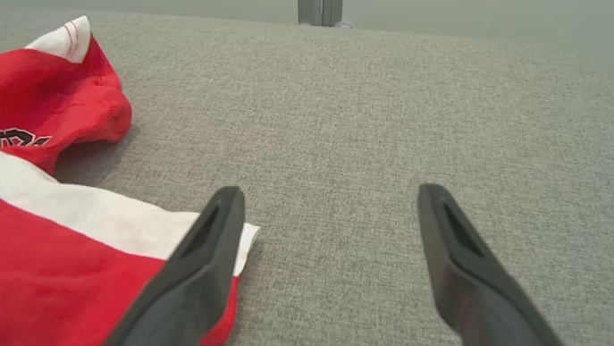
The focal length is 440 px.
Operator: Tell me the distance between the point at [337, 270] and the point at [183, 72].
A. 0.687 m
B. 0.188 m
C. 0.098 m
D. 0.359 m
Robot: B.
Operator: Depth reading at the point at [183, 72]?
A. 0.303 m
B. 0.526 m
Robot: A.
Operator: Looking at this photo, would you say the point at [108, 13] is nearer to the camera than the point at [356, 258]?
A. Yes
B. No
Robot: B.
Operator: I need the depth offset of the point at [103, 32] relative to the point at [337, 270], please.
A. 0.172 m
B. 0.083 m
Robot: A.
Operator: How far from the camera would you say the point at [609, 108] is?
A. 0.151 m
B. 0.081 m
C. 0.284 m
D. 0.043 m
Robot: C.
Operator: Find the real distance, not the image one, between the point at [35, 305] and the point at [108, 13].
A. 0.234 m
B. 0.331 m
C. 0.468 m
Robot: B.
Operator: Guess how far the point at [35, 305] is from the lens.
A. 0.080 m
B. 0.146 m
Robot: B.
